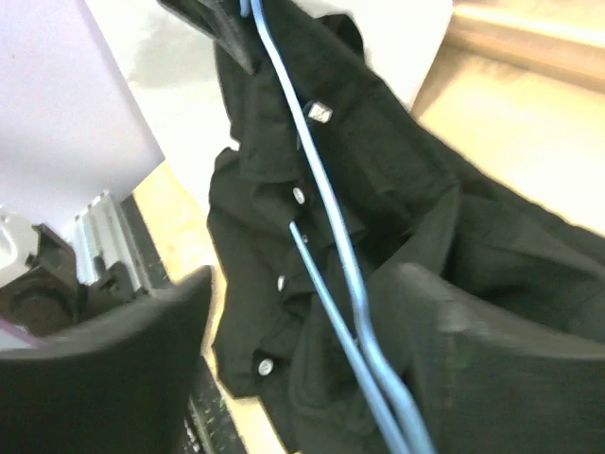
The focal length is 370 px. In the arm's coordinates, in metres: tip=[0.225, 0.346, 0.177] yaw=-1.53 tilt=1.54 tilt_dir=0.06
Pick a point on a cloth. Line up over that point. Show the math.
Cloth: at (417, 203)
Spot straight below the gripper: (416, 375)
Gap right in the picture ≈ 0.042 m
Gap up in the picture ≈ 0.055 m
Picture right, in the arm's axes = (cos(yaw), sin(yaw)) = (cos(-1.53), sin(-1.53)) = (0.041, -0.999)
Picture up, in the arm's axes = (-sin(yaw), cos(yaw)) = (0.999, 0.041)
Move = gap right × picture right + gap up × picture up = 0.042 × (0.041, -0.999) + 0.055 × (0.999, 0.041) = (0.057, -0.040) m
New position = tip + move = (0.225, 0.346) + (0.057, -0.040) = (0.282, 0.306) m
Length of the move = √(0.057² + (-0.040)²) = 0.070 m
Lined up before the move (within 0.02 m)? 0.070 ≥ 0.02, so no
